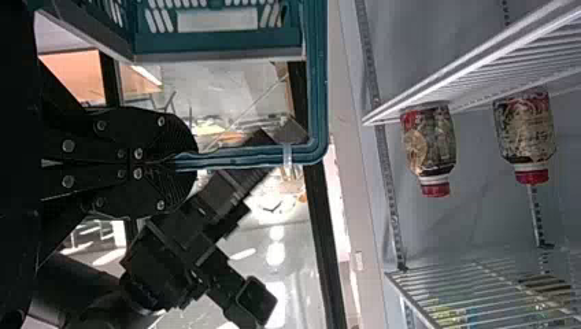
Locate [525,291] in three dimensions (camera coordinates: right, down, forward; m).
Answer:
(0.401, 0.219, 0.503)

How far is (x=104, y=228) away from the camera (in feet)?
4.524

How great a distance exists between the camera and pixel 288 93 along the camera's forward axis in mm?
1295

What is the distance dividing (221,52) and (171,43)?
0.230 feet

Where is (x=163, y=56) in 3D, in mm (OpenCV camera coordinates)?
(-168, -141, 390)

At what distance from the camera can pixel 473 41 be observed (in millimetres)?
617

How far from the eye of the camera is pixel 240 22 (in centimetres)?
37.7

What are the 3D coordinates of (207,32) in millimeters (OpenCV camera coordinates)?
(-107, -169, 382)

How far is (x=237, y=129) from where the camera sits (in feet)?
4.555

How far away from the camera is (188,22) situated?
15.10 inches

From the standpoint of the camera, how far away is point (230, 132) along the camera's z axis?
138.7cm

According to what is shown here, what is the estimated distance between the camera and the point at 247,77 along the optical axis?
4.184 feet

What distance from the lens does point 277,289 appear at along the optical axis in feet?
4.121

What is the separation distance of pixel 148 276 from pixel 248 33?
30.2 cm
